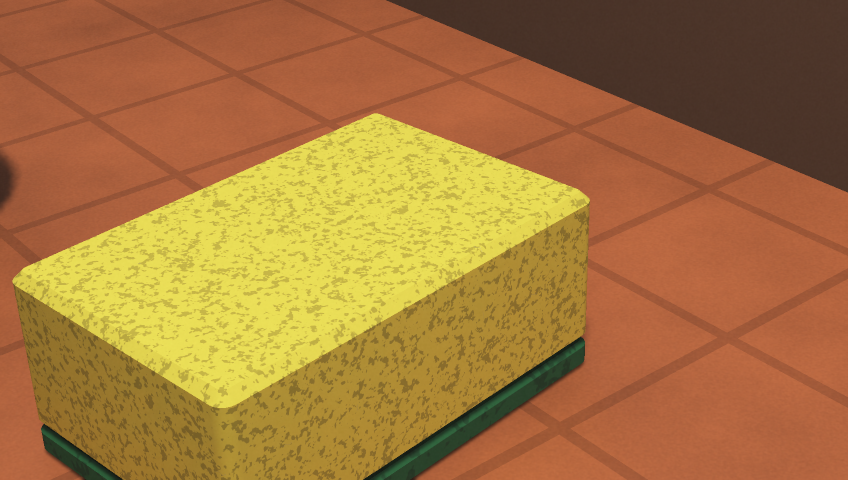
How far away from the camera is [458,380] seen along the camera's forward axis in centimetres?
27.0

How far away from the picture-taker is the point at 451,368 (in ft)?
0.878

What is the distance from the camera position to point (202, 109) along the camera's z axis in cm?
42.3

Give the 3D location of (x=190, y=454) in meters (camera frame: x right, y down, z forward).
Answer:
(-0.038, 0.035, 0.238)

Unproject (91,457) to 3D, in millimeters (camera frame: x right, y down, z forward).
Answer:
(-62, 41, 270)

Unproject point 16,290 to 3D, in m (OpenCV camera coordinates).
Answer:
(-0.074, 0.009, 0.262)

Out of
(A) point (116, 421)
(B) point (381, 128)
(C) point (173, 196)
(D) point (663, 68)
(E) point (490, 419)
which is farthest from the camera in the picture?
(D) point (663, 68)

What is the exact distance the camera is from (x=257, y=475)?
9.33 inches

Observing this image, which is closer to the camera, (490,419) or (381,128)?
(490,419)

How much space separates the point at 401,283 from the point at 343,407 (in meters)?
0.024

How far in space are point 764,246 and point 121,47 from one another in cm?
22.7

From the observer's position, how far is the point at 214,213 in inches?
11.01

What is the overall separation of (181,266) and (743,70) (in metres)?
0.423

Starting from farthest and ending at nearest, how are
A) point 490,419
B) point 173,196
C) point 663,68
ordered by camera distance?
point 663,68 → point 173,196 → point 490,419

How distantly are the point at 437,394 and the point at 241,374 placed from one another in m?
0.048

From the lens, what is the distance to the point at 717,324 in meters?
0.315

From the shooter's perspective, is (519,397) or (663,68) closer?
(519,397)

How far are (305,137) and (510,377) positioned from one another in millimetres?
142

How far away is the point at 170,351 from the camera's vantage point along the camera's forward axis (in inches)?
9.36

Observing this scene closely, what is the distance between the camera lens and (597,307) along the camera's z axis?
32.2cm

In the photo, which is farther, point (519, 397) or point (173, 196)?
point (173, 196)

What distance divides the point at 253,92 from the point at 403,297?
0.638 feet

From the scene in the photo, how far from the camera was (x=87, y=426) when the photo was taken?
0.263 m
